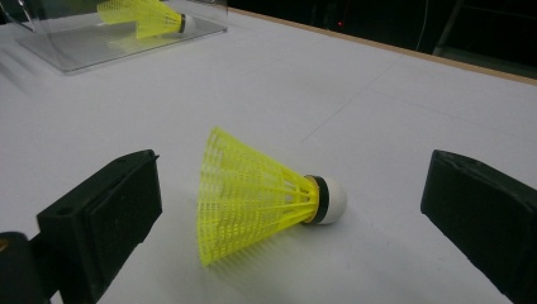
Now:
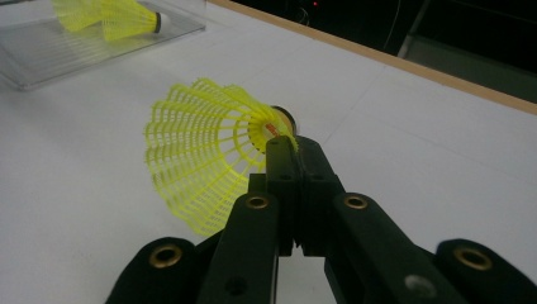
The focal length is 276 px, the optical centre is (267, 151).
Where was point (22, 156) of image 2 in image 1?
[57, 119]
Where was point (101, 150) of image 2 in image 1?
[125, 116]
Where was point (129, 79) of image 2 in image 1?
[155, 66]
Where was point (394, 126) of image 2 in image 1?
[409, 102]
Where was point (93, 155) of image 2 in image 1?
[117, 119]
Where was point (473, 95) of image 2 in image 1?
[498, 78]
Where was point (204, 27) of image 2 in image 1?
[226, 29]
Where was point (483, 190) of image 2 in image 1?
[507, 157]
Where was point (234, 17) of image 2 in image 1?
[255, 21]
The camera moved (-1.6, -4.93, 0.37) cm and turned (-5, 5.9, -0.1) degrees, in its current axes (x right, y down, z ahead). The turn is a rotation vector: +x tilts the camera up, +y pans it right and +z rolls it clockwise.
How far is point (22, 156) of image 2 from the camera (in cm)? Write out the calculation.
Same point in image 1: (57, 119)
Lens distortion: small
Corrected for the turn = (57, 119) rotated by (5, -5.9, 0.1) degrees = (4, 90)
Parallax in y = 90 - 156 = -66 px
Pixels from centre = 90 - 151 = -61 px
Depth = (focal length × move down - pixels from centre × move ahead) / parallax = (276 × (-4.93) - (-61) × 0.37) / (-66) = (-1360.68 - (-22.57)) / (-66) = -1338.11 / (-66) = 20.3 cm
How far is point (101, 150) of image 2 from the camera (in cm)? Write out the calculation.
Same point in image 1: (125, 116)
Lens distortion: small
Corrected for the turn = (125, 116) rotated by (5, -5.9, 0.1) degrees = (84, 88)
Parallax in y = 88 - 150 = -62 px
Pixels from centre = 88 - 151 = -63 px
Depth = (focal length × move down - pixels from centre × move ahead) / parallax = (276 × (-4.93) - (-63) × 0.37) / (-62) = (-1360.68 - (-23.31)) / (-62) = -1337.37 / (-62) = 21.6 cm
